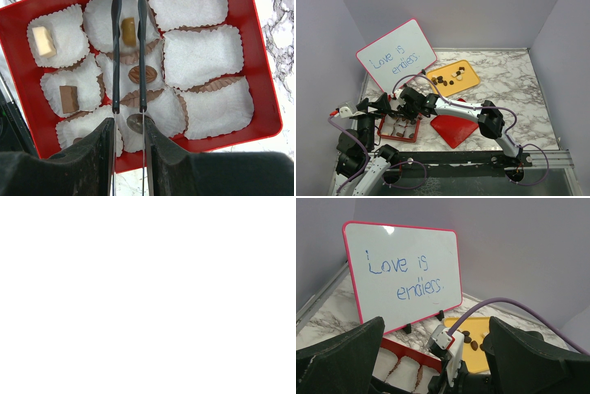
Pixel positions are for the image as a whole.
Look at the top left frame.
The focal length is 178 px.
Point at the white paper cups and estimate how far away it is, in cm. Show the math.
Location: (202, 57)
Endpoints: (164, 62), (242, 53)
Span in the image = sqrt((242 - 164)^2 + (62 - 53)^2) = 79 px
Physical span: about 8.8 cm
Depth = focal length * physical span / span in the image = 178 * 8.8 / 79 = 19.8 cm
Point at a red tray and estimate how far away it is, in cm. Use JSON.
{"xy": [263, 61], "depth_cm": 16.6}
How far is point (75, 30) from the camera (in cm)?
22.7
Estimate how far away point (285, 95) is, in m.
0.217
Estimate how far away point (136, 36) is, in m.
0.215
